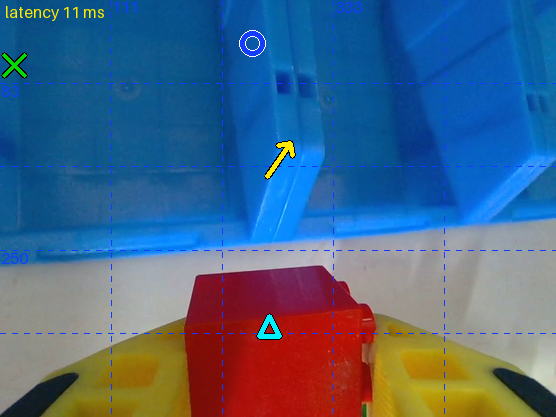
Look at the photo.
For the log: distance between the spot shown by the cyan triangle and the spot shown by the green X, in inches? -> It's about 9 inches.
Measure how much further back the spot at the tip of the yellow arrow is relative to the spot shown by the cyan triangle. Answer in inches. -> The gap is 3 inches.
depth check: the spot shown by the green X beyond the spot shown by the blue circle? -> yes
